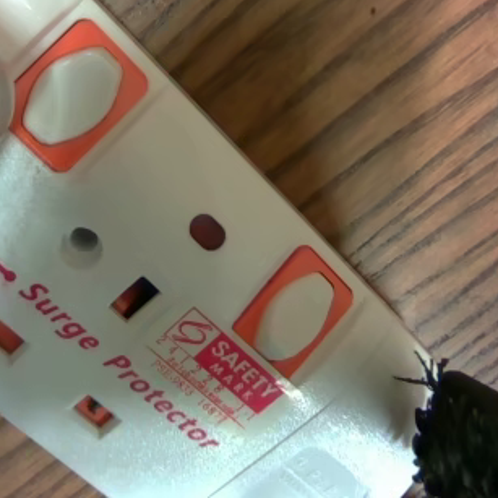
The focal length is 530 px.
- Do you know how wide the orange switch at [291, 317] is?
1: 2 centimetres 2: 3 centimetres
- 1: 2 centimetres
